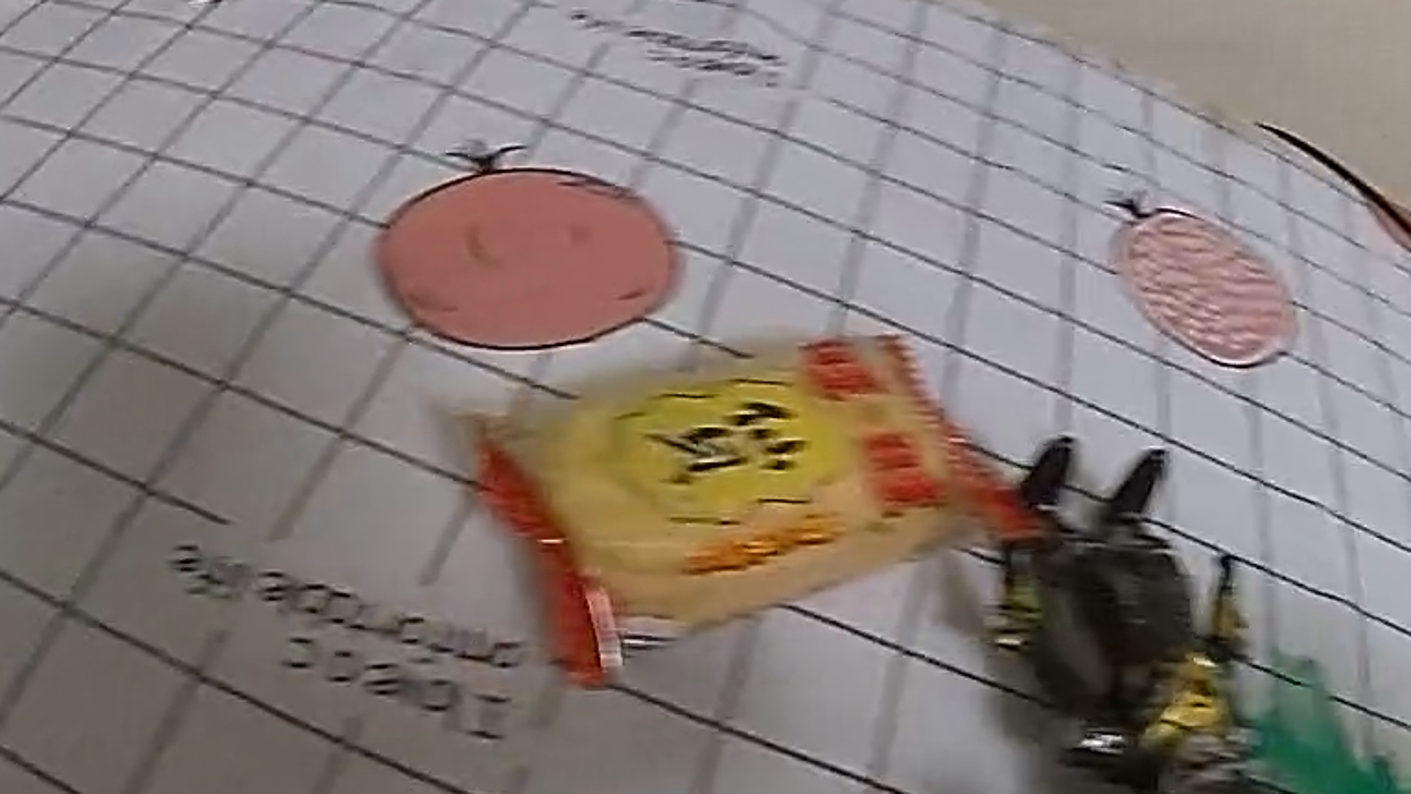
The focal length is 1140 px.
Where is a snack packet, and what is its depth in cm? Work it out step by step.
Location: (735, 485)
Edges: (705, 364), (790, 599)
Apparent size = √((790 - 705)² + (599 - 364)²) = 250 px
Real size ≈ 4.4 cm
Depth = focal length · real size / apparent size = 1140 · 4.4 / 250 = 20.1 cm
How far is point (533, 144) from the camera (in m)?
0.27
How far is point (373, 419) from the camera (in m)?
0.21
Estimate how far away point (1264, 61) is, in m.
0.38
